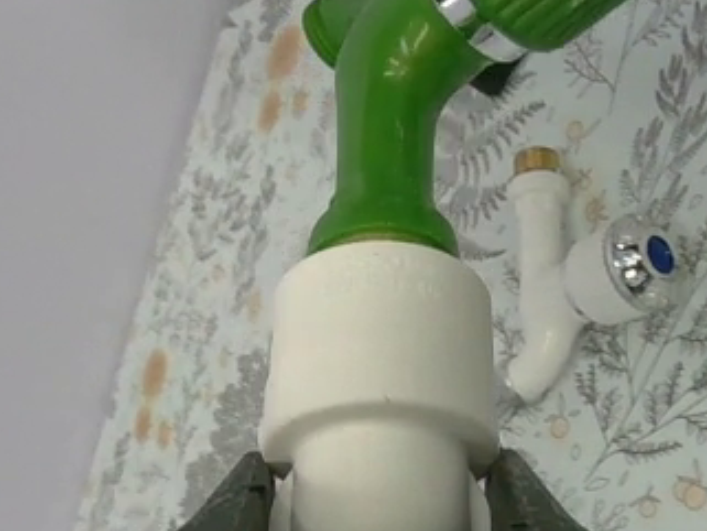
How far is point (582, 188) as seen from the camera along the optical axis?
0.383 meters

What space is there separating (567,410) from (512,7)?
23.7 centimetres

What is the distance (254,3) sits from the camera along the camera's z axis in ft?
2.241

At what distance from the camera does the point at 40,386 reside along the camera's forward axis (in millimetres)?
706

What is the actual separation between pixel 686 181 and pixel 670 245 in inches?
1.37

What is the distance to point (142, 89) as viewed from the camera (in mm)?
707

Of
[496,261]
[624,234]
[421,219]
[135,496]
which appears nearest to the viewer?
[421,219]

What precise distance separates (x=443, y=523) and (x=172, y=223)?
0.620m

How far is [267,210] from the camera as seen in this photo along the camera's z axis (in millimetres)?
597

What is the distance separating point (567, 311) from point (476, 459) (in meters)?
0.228

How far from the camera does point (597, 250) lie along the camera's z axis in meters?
0.319

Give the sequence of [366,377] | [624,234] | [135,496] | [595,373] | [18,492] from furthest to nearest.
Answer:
[18,492] > [135,496] > [595,373] > [624,234] > [366,377]

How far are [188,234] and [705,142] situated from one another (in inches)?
17.27

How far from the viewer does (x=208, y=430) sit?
1.946 feet

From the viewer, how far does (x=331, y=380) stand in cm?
12.2

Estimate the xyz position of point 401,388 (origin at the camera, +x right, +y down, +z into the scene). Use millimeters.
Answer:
(7, 17, 120)

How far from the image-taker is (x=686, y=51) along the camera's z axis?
1.173 feet

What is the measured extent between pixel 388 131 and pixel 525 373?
22.1 centimetres

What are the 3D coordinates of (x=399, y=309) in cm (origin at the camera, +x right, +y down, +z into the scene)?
(0.7, 0.7, 12.6)

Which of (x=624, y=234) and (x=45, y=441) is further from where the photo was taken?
(x=45, y=441)

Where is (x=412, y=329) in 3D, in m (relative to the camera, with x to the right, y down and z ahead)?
(0.009, 0.009, 0.125)

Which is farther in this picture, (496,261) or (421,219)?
(496,261)
